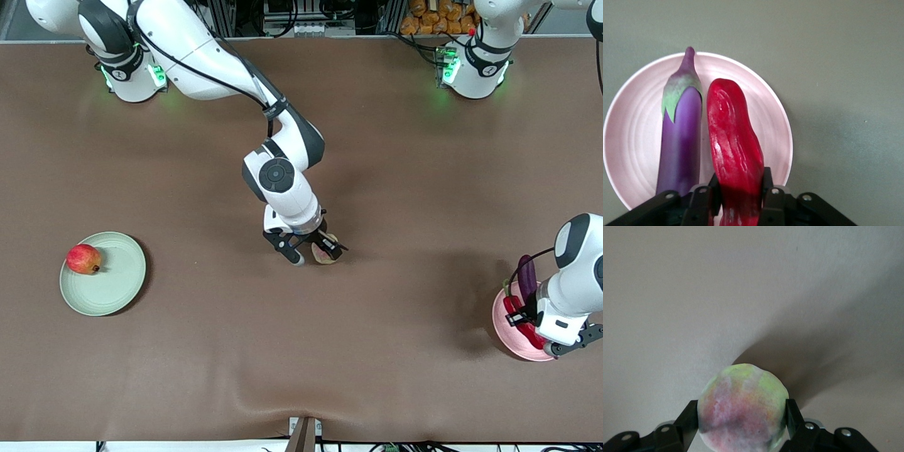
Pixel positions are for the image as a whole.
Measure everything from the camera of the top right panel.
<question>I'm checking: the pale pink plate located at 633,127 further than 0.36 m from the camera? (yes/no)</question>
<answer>no</answer>
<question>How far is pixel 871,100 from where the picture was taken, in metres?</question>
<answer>approximately 0.211 m</answer>
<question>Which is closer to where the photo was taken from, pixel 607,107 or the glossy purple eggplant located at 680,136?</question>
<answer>the glossy purple eggplant located at 680,136</answer>
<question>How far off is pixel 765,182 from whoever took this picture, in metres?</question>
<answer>approximately 0.133 m</answer>
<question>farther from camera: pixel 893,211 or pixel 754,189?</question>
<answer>pixel 893,211</answer>
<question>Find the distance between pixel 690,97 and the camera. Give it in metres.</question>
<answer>approximately 0.166 m</answer>
